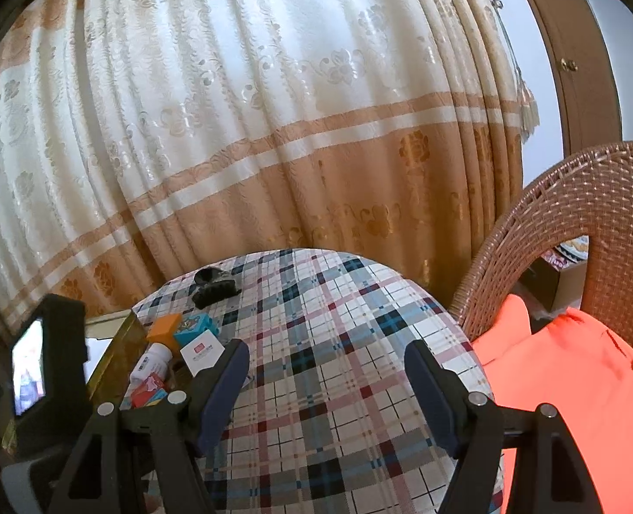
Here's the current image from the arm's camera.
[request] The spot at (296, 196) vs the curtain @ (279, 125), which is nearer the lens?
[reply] the curtain @ (279, 125)
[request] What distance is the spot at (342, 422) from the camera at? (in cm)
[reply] approximately 15.1 cm
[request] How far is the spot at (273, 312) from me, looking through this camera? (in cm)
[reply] approximately 29.3 cm
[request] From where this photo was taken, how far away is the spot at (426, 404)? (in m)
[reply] approximately 0.078 m
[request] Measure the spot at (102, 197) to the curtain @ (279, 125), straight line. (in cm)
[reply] approximately 38.7 cm
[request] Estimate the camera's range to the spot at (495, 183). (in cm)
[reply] approximately 50.9 cm
